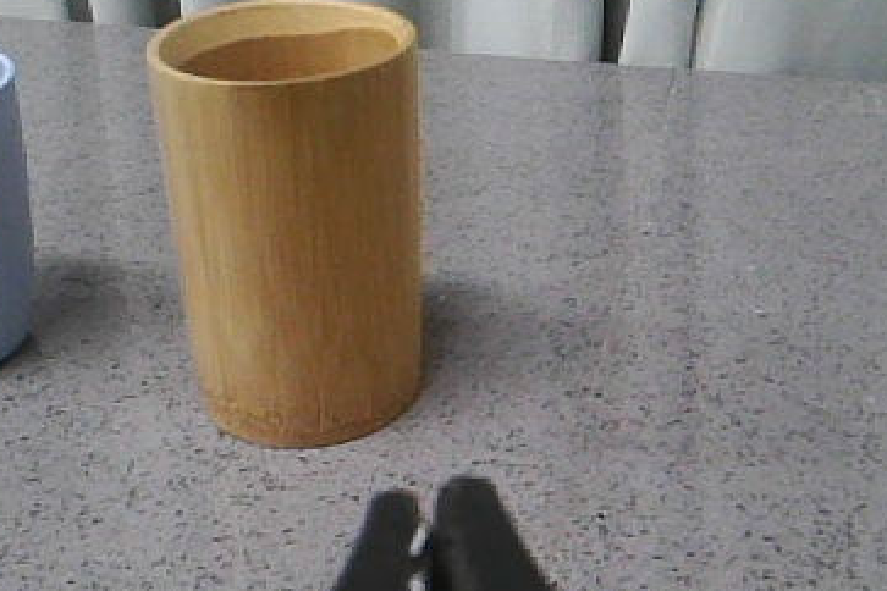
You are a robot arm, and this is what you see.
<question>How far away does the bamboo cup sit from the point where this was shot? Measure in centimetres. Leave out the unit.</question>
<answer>33.5</answer>
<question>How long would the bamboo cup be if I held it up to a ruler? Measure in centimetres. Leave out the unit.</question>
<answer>14.7</answer>
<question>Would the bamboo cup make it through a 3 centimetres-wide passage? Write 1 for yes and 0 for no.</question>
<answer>0</answer>
